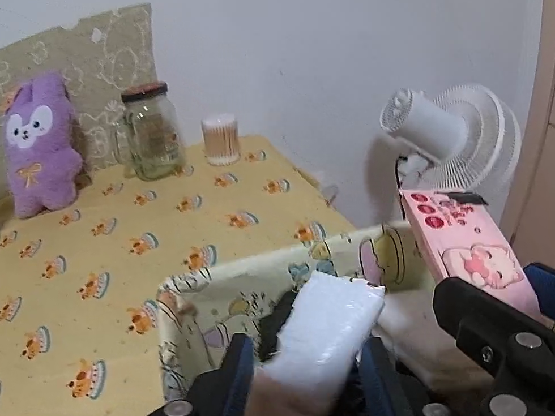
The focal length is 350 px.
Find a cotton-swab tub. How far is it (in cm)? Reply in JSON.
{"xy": [221, 139], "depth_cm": 50.1}
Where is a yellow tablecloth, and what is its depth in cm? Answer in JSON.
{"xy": [72, 299], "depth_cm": 29.3}
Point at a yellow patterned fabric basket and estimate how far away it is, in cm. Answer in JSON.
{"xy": [242, 262], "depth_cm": 18.0}
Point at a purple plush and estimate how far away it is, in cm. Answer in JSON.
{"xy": [39, 153], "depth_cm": 38.8}
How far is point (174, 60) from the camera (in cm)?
49.6
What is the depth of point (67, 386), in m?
0.217
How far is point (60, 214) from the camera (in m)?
0.425
